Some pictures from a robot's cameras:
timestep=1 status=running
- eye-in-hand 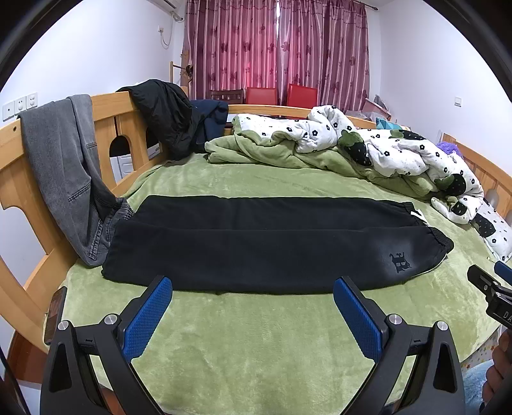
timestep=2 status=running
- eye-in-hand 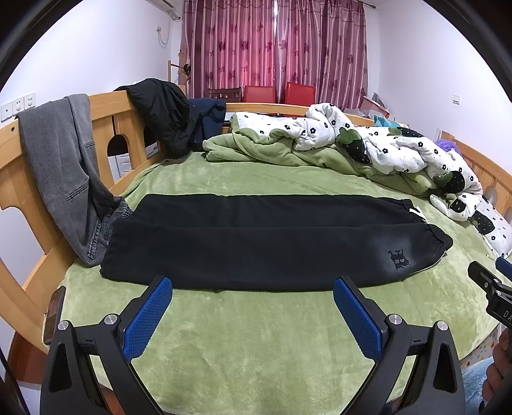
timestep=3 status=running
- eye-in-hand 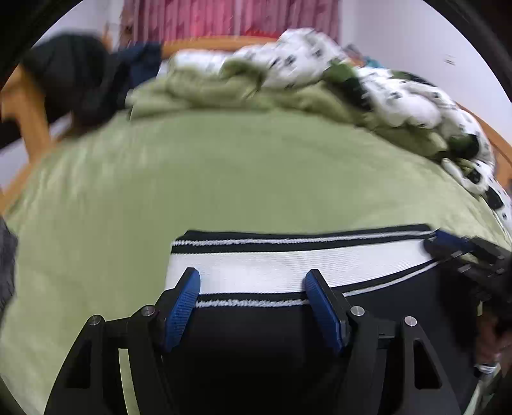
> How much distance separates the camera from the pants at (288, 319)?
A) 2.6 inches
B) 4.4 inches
B
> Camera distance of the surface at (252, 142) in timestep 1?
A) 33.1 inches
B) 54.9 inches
A
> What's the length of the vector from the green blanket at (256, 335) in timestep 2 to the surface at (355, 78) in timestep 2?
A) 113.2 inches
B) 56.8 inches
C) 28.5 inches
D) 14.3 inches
A
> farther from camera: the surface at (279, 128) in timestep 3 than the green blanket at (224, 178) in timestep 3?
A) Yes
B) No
A
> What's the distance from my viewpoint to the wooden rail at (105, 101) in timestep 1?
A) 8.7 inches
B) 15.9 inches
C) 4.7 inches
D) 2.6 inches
B
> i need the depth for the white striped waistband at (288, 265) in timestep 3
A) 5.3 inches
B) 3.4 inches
A
